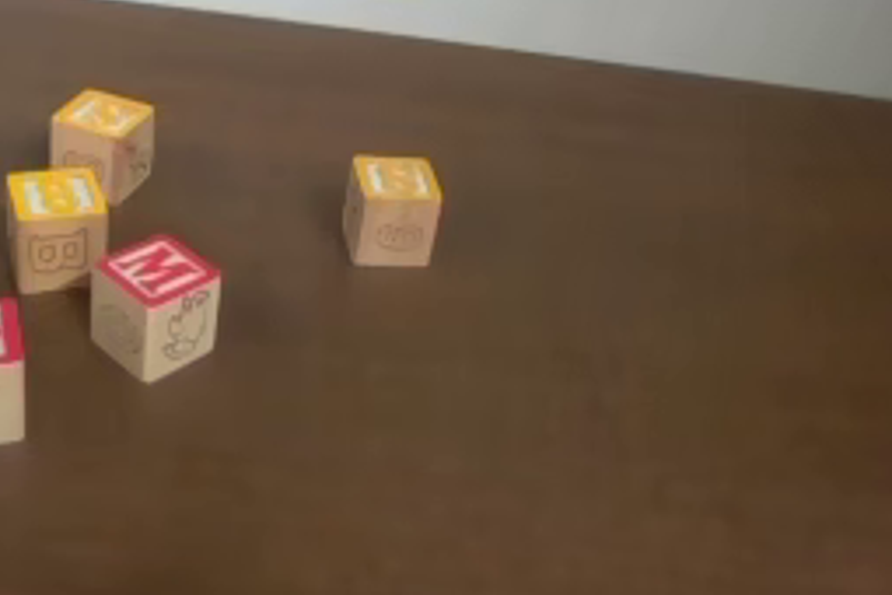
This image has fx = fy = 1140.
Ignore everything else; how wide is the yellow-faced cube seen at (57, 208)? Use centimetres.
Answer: 3.1 cm
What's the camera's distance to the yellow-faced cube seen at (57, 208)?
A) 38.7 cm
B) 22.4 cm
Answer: A
